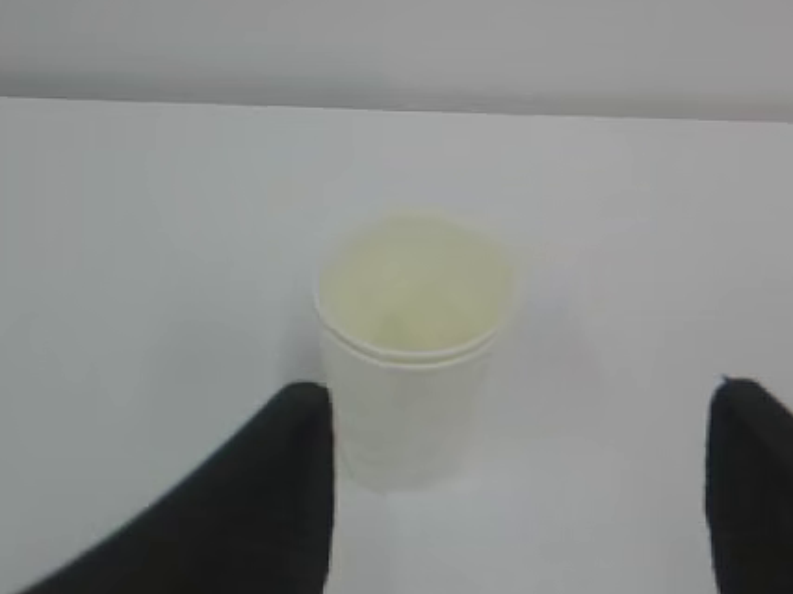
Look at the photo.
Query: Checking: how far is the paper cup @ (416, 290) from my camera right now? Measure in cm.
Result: 34.4 centimeters
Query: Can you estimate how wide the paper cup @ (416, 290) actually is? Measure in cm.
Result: 5.6 centimeters
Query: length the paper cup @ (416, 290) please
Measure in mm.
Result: 100 millimeters
